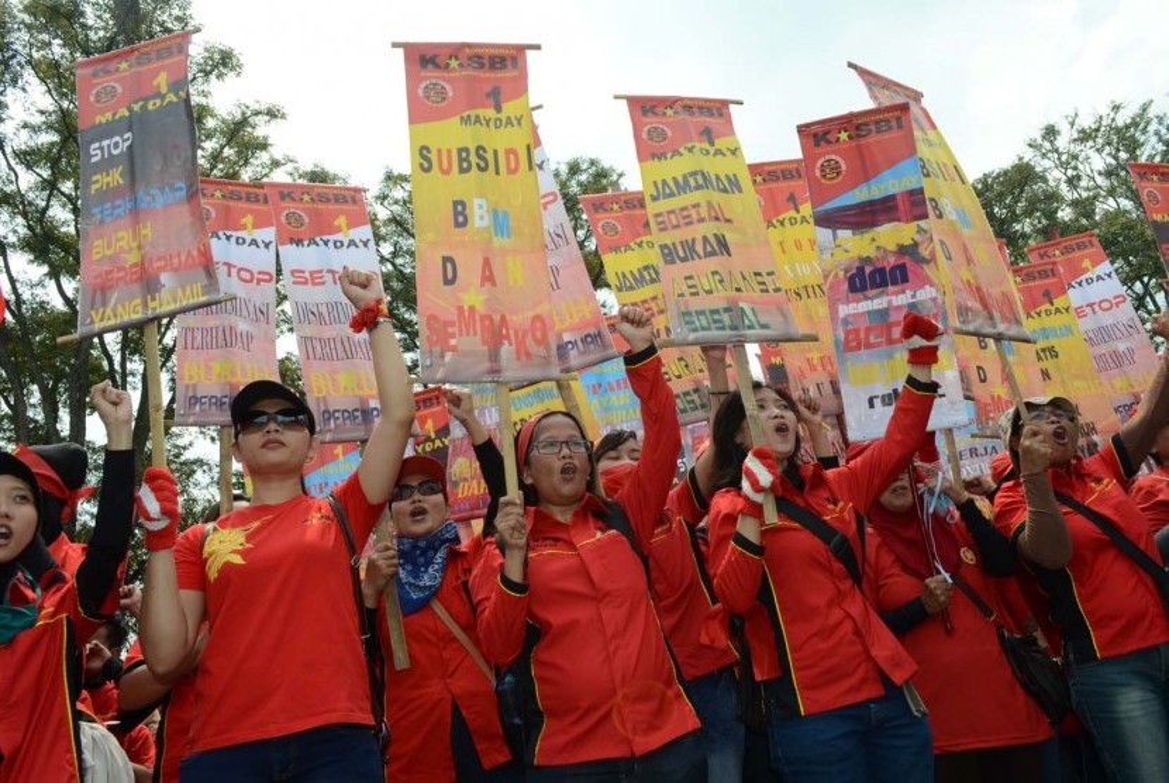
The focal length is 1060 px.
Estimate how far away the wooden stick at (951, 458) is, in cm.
480.5
